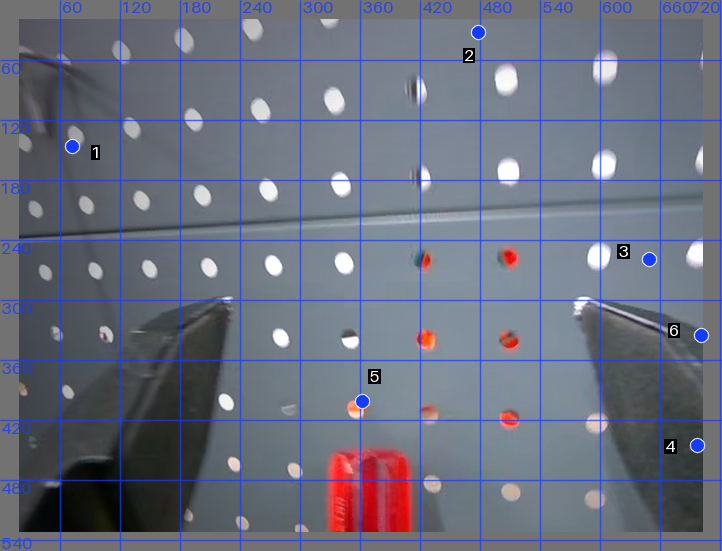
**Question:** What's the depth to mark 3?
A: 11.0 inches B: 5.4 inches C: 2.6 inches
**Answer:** B

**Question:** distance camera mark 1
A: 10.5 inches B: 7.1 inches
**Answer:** B

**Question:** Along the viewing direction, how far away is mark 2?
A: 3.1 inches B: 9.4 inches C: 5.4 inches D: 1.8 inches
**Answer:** C

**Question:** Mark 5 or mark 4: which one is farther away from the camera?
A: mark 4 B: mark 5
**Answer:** B

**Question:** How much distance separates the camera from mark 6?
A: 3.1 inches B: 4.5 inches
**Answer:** A

